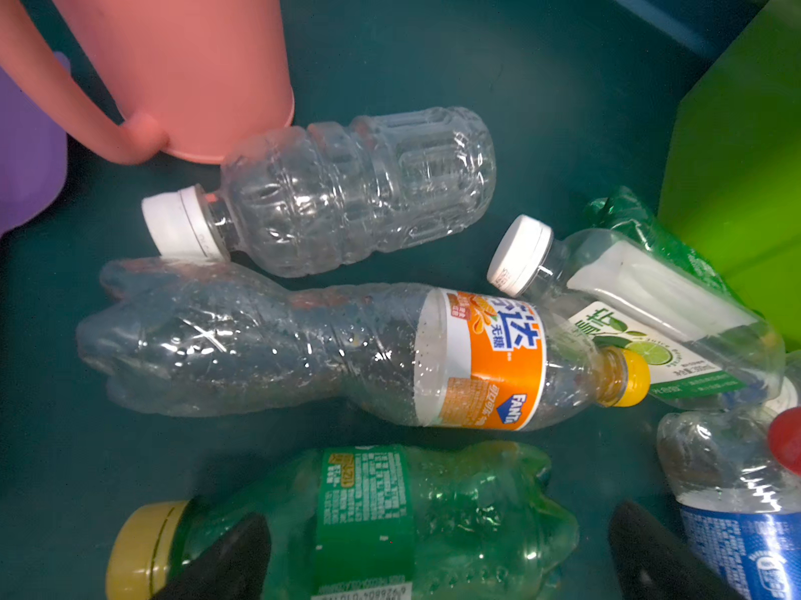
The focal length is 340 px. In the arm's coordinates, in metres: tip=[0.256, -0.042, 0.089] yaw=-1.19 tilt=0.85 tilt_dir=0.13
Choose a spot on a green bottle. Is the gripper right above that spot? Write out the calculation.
Green bottle: at (392, 521)
Going straight down, the gripper lands at: (412, 510)
Gap right in the picture ≈ -0.007 m
Gap up in the picture ≈ -0.003 m
Picture right, in the arm's axes = (cos(yaw), sin(yaw)) = (cos(-1.19), sin(-1.19)) = (0.372, -0.928)
Picture up, in the arm's axes = (-sin(yaw), cos(yaw)) = (0.928, 0.372)
Move = gap right × picture right + gap up × picture up = -0.007 × (0.372, -0.928) + (-0.003) × (0.928, 0.372) = (-0.005, 0.005) m
New position = tip + move = (0.256, -0.042) + (-0.005, 0.005) = (0.251, -0.037) m
Distance to move = √((-0.005)² + 0.005²) = 0.007 m
Lined up (within 0.02 m)? 0.007 < 0.02, so yes
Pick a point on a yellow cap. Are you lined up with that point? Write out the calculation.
Yellow cap: at (138, 567)
Going straight down, the gripper lands at: (412, 510)
Gap right in the picture ≈ -0.083 m
Gap up in the picture ≈ -0.013 m
Picture right, in the arm's axes = (cos(yaw), sin(yaw)) = (cos(-1.19), sin(-1.19)) = (0.372, -0.928)
Picture up, in the arm's axes = (-sin(yaw), cos(yaw)) = (0.928, 0.372)
Move = gap right × picture right + gap up × picture up = -0.083 × (0.372, -0.928) + (-0.013) × (0.928, 0.372) = (-0.043, 0.072) m
New position = tip + move = (0.256, -0.042) + (-0.043, 0.072) = (0.213, 0.030) m
Distance to move = √((-0.043)² + 0.072²) = 0.084 m
Lined up (within 0.02 m)? 0.084 ≥ 0.02, so no
